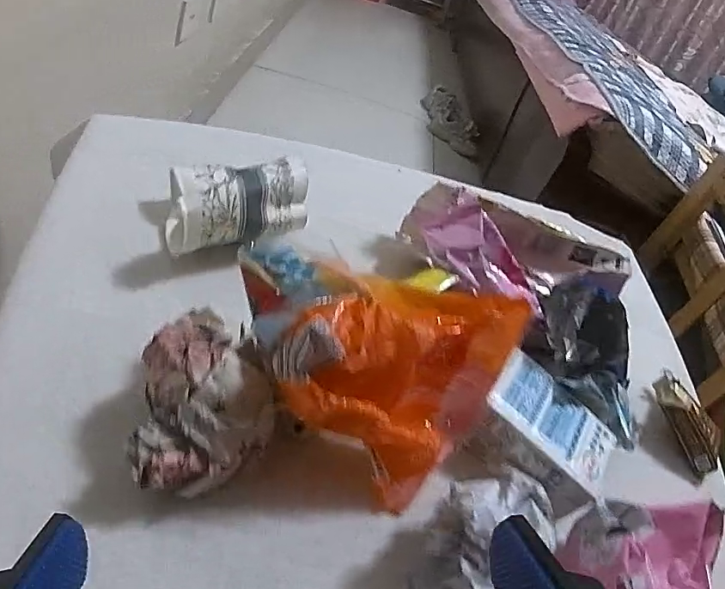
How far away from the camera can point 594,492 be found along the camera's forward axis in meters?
0.25

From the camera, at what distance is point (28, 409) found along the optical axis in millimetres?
207

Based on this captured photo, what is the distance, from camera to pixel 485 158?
54.30 inches

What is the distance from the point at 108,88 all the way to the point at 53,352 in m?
0.55

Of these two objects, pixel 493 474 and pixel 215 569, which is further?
pixel 493 474

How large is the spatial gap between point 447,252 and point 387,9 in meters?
2.60

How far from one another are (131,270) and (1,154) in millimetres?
301

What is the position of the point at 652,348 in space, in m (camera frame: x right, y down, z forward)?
(0.262, 0.037, 0.423)

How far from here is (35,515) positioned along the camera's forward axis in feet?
0.58

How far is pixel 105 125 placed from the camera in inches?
14.26

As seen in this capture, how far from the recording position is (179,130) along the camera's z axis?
1.259 ft

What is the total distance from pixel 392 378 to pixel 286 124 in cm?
121.6

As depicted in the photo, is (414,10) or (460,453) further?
(414,10)

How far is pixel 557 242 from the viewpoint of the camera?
35.7 centimetres

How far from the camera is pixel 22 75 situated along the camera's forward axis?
415mm

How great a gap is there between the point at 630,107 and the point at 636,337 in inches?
24.97

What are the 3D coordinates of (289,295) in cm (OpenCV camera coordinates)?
(-2.9, 0.0, 21.2)

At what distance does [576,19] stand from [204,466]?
2.05 metres

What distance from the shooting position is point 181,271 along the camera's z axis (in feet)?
0.96

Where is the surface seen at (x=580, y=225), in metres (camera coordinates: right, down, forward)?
(0.221, -0.075, 0.504)

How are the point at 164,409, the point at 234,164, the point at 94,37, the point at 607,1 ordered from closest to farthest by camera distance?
the point at 164,409, the point at 234,164, the point at 94,37, the point at 607,1

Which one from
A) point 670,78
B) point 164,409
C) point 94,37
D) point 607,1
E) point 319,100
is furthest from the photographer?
point 607,1

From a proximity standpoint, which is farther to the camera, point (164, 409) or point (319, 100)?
point (319, 100)
